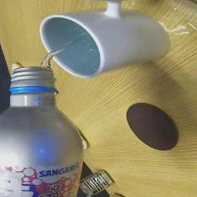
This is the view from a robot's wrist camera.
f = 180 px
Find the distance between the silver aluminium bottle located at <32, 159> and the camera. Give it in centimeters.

Roughly 7.9 centimeters

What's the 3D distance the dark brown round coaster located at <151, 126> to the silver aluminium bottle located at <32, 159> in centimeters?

Roughly 17.8 centimeters

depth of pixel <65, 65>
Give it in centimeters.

Roughly 15.3 centimeters

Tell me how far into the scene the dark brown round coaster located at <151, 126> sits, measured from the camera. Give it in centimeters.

Roughly 22.6 centimeters

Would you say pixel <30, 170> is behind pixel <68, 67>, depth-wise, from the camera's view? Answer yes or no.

No

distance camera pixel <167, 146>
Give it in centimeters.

Roughly 21.6 centimeters

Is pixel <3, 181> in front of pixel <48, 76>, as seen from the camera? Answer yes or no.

Yes

